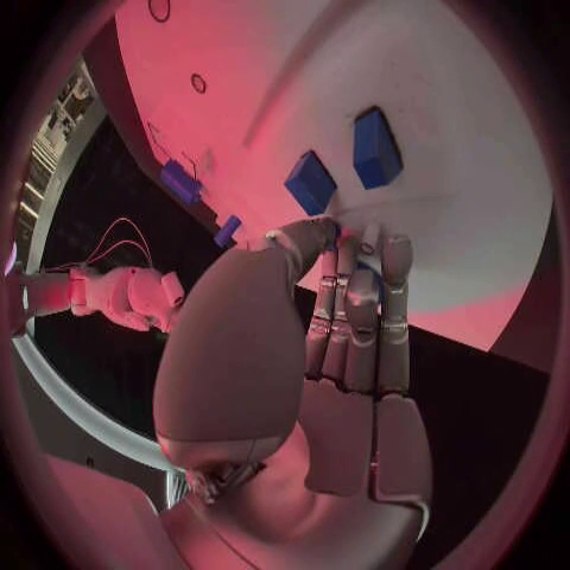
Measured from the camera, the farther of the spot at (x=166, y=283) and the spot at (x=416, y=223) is the spot at (x=166, y=283).
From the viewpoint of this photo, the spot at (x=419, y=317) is 13.3 cm away.
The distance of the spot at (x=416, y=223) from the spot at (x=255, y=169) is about 11.1 cm.
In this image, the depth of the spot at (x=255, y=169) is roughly 10.9 cm.
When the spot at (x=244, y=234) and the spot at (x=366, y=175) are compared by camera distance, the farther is the spot at (x=244, y=234).
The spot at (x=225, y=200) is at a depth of 19.4 cm.
